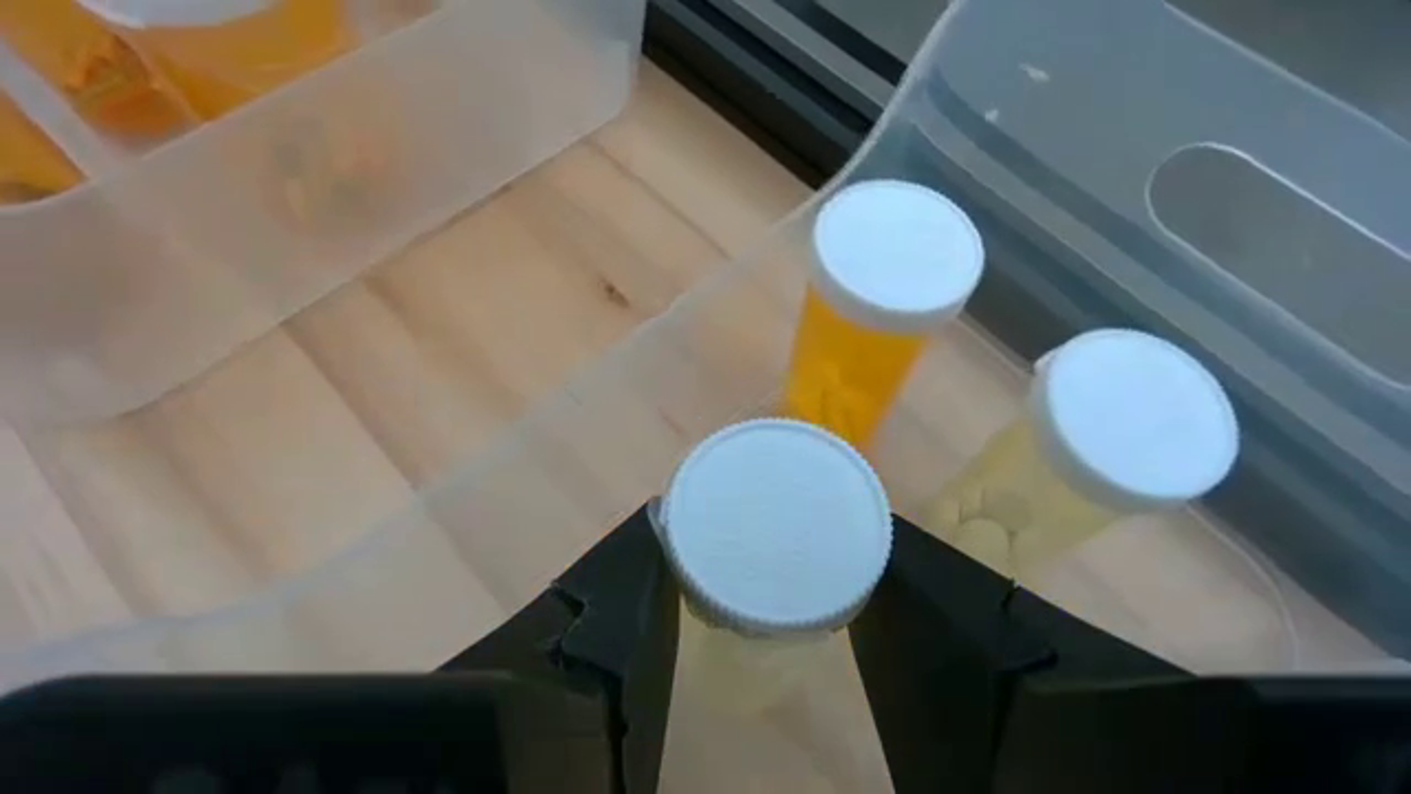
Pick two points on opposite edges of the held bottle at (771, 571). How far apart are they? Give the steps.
Actual size ≈ 2.6 cm
Endpoints: (670, 483), (838, 629)
Size in the image = √((838 - 670)² + (629 - 483)²) = 223 px
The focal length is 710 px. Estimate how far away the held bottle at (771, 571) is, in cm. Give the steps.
Depth = focal length × actual size / size in the image = 710 × 2.6 / 223 = 8.3 cm
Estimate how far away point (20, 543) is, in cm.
14.7
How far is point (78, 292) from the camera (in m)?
0.129
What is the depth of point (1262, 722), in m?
0.036
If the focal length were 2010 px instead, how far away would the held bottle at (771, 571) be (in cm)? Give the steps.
Depth = focal length × actual size / size in the image = 2010 × 2.6 / 223 = 23.4 cm
